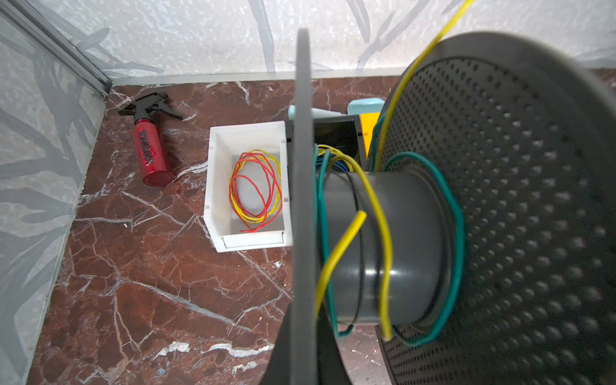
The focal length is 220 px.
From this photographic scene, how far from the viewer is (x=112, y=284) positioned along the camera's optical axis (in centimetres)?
35.6

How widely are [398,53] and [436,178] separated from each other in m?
0.482

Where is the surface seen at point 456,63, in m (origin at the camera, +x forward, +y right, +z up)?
(0.090, 0.063, 0.050)

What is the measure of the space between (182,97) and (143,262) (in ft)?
1.041

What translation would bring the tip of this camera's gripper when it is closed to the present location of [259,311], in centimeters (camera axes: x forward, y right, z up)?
(24.6, -7.4, -12.6)

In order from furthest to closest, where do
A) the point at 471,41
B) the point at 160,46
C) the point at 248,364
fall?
the point at 160,46 → the point at 248,364 → the point at 471,41

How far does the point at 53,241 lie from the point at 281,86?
529mm

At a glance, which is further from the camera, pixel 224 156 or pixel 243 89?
pixel 243 89

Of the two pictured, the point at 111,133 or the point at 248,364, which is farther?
the point at 111,133

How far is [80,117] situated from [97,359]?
44.7 cm

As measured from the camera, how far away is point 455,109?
90 millimetres

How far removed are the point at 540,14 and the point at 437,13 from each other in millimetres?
198

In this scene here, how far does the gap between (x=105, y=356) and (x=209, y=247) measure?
204mm

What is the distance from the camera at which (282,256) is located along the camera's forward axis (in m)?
0.362

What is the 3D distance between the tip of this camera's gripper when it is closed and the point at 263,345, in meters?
0.293

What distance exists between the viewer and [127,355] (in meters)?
0.326

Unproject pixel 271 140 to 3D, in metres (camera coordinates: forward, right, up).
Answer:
(0.359, -0.059, 0.080)

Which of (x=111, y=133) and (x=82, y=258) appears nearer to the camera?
(x=82, y=258)

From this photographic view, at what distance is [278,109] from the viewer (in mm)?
449

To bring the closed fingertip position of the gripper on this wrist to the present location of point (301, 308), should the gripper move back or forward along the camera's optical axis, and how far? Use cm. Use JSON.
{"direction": "back", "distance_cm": 4.1}

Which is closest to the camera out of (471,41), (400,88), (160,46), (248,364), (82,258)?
(471,41)

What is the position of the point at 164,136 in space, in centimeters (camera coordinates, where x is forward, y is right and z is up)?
(43.6, -28.9, 10.5)

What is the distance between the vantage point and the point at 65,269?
1.197ft

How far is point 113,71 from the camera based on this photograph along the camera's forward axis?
48.4 cm

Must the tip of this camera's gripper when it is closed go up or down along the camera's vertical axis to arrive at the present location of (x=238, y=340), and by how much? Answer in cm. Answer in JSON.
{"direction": "down", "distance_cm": 16.1}

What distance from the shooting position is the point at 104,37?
0.417m

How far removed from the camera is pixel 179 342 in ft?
1.083
